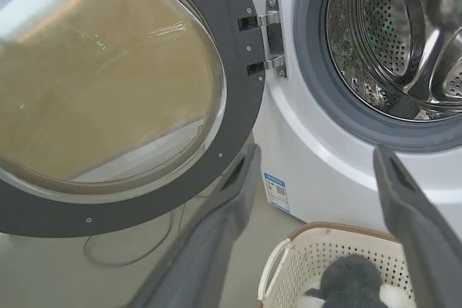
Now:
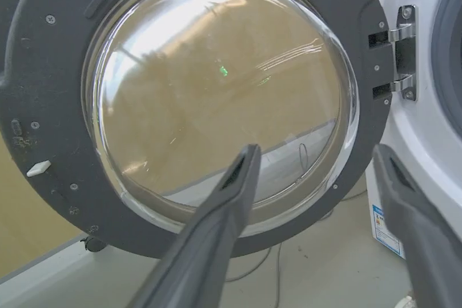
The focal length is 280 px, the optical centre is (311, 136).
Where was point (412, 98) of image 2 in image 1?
[284, 75]
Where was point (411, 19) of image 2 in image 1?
[276, 7]
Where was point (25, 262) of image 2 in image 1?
out of view
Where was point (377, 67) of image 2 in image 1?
[248, 48]
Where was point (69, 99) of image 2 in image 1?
out of view
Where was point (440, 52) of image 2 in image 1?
[300, 36]
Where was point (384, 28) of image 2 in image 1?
[252, 14]
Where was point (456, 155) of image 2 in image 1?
[320, 122]
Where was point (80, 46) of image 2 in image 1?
out of view
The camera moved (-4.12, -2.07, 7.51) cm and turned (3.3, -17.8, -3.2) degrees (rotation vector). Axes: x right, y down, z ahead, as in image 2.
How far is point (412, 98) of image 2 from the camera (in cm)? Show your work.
In image 1: (284, 75)
Lens distortion: small
With the camera's turn undone = (284, 75) rotated by (-3.3, 17.8, 3.2) degrees = (375, 92)
Parallax in x = 375 - 412 = -37 px
Pixels from centre = 375 - 311 = 64 px
Depth = (focal length * move right - pixels from centre * move ahead) / parallax = (280 * (-4.12) - 64 * 7.51) / (-37) = (-1153.6 - 480.64) / (-37) = -1634.24 / (-37) = 44.2 cm
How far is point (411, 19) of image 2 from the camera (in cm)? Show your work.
In image 1: (276, 7)
Lens distortion: small
With the camera's turn undone = (276, 7) rotated by (-3.3, 17.8, 3.2) degrees = (370, 25)
Parallax in x = 370 - 411 = -41 px
Pixels from centre = 370 - 311 = 59 px
Depth = (focal length * move right - pixels from centre * move ahead) / parallax = (280 * (-4.12) - 59 * 7.51) / (-41) = (-1153.6 - 443.09) / (-41) = -1596.69 / (-41) = 38.9 cm
